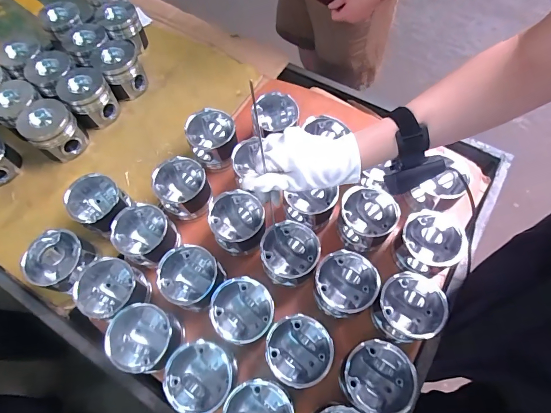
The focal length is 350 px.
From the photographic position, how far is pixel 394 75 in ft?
6.01

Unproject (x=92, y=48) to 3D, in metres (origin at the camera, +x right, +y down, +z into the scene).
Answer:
(-0.392, -0.339, 0.743)

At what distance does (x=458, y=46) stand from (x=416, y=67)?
21.4cm

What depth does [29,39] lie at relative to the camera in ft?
5.75

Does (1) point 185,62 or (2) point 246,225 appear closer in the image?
(2) point 246,225

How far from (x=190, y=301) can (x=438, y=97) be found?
428mm

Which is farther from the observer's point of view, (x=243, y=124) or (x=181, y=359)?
(x=243, y=124)

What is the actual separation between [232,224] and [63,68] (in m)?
0.50

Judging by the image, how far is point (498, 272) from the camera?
0.44m

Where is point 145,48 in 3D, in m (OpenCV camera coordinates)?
(-0.316, -0.385, 0.845)

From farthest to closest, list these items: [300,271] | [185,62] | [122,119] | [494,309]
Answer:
1. [185,62]
2. [122,119]
3. [300,271]
4. [494,309]

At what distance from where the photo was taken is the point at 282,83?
0.80 meters

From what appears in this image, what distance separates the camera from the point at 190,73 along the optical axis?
2.735 feet

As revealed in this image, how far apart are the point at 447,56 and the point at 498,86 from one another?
174.0 cm

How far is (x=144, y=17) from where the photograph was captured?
90.2cm

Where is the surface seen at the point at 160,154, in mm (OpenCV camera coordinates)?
(-243, -111, 735)

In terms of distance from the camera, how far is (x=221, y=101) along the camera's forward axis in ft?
2.64

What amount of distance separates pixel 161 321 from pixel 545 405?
1.574 ft

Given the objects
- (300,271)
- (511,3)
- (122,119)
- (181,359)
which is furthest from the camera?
(511,3)

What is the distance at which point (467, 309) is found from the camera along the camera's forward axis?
486mm

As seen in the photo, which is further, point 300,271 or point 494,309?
point 300,271

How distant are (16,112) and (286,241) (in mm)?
577

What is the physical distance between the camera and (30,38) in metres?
1.75
